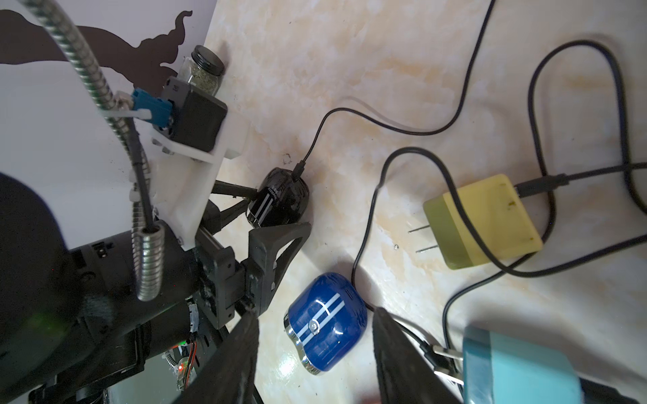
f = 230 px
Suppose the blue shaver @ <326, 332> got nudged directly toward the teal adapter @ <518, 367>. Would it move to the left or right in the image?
right
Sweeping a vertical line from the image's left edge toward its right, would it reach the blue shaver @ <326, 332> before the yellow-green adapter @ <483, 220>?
yes
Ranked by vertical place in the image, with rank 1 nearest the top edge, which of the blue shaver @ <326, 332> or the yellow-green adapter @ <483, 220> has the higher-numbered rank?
the blue shaver
